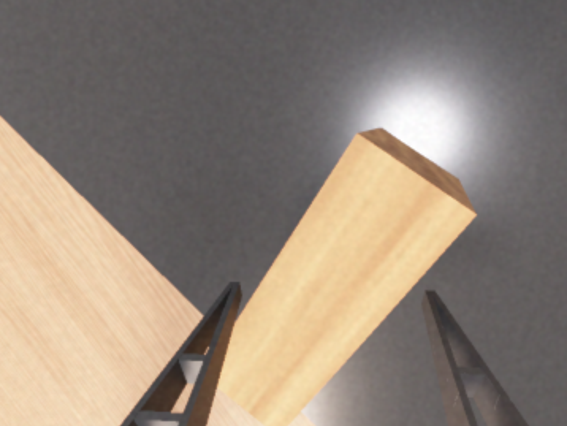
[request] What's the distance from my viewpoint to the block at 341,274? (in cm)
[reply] ~9.7 centimeters
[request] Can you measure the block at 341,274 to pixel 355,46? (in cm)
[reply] ~8.8 centimeters
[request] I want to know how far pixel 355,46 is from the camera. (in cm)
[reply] ~12.4 centimeters
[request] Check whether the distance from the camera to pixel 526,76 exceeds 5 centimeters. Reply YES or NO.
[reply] YES
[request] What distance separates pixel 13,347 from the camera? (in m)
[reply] ~0.284 meters
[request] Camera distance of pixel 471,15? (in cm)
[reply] ~10.6 centimeters
